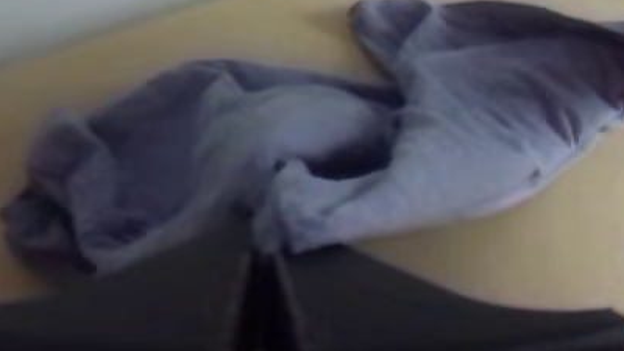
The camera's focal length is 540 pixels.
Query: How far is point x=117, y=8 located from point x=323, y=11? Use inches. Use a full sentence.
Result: The Euclidean distance from point x=117, y=8 to point x=323, y=11 measures 9.4 inches.
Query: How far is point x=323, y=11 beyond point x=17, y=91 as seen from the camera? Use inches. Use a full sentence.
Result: Relative to point x=17, y=91, point x=323, y=11 is further back by 2.5 inches.
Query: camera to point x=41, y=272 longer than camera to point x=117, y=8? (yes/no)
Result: No.
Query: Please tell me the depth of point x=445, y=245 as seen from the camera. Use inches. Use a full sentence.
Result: In this image, the depth of point x=445, y=245 is roughly 11.6 inches.
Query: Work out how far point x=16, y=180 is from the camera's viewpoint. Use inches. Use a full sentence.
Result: Point x=16, y=180 sits 12.6 inches from the camera.
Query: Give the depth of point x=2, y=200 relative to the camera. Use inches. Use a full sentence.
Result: Point x=2, y=200 lies at roughly 12.2 inches from the camera.
